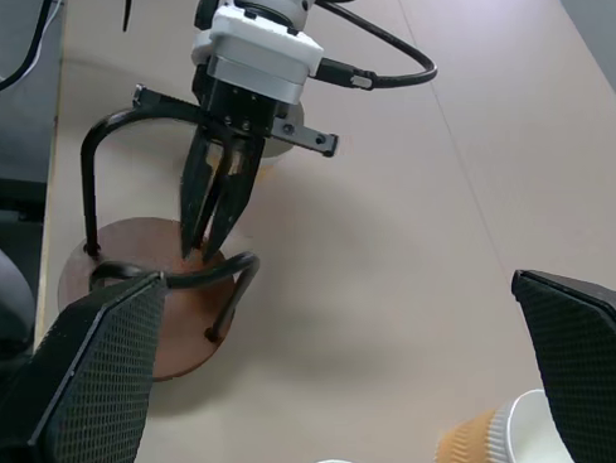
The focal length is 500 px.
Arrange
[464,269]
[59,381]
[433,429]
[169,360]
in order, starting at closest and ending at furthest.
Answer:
[59,381] → [169,360] → [433,429] → [464,269]

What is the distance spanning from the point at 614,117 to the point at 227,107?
2.338ft

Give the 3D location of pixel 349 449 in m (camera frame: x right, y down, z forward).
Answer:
(0.028, 0.147, 0.334)

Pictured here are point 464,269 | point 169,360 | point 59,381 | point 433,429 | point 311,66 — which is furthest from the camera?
point 464,269

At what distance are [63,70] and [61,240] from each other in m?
0.150

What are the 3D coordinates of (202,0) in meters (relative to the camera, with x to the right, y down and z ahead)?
(-0.063, -0.138, 0.295)

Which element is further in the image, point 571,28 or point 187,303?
point 571,28

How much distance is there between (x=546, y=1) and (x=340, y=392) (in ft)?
2.660

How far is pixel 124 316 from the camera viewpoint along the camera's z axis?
79 millimetres

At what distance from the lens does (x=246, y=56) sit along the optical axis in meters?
0.227

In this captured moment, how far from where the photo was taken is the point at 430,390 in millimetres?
383

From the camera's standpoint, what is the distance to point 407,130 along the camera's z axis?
20.64 inches

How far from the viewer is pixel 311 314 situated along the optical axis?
371 mm

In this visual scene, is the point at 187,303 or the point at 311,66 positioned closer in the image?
the point at 311,66

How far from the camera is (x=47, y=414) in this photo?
57 mm

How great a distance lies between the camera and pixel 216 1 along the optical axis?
290 millimetres

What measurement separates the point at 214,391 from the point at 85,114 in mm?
226

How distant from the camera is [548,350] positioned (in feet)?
0.301

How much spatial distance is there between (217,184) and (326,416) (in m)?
0.178

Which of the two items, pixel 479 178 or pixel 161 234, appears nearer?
pixel 161 234

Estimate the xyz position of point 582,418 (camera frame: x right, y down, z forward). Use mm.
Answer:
(44, 30, 81)

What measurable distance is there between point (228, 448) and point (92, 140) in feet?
0.646

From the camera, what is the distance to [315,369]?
1.155 ft
